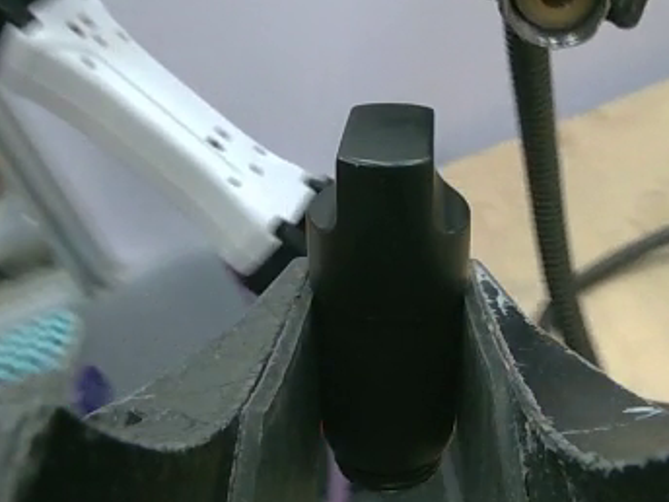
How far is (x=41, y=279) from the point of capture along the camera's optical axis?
2.896ft

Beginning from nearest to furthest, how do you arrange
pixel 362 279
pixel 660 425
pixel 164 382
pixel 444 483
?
pixel 660 425
pixel 164 382
pixel 362 279
pixel 444 483

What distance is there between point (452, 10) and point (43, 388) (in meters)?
0.491

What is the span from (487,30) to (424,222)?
67.6 cm

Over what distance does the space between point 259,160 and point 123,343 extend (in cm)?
31.2

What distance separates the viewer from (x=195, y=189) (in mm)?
469

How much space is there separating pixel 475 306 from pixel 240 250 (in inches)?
14.56

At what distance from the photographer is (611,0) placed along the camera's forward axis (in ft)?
0.498

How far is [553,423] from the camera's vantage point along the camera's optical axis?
71 mm

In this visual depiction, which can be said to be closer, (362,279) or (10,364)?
(362,279)

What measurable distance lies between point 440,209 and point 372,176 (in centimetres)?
1.4

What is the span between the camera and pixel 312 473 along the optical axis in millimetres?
122

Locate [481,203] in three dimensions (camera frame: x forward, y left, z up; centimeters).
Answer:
(69.9, -13.6, 4.4)

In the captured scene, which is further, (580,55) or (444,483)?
(580,55)

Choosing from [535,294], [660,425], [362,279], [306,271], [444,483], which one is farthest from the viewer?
[535,294]

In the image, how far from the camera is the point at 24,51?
438 millimetres

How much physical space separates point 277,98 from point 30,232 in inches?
21.09

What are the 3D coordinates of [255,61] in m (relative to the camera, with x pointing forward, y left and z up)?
(0.736, 0.076, 0.184)

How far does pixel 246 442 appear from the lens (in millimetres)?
72

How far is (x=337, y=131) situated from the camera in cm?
78.2

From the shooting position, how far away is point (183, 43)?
72.2 cm

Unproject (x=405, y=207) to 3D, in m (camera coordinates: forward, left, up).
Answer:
(0.105, -0.010, 0.006)

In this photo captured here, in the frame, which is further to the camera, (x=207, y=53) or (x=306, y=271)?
(x=207, y=53)
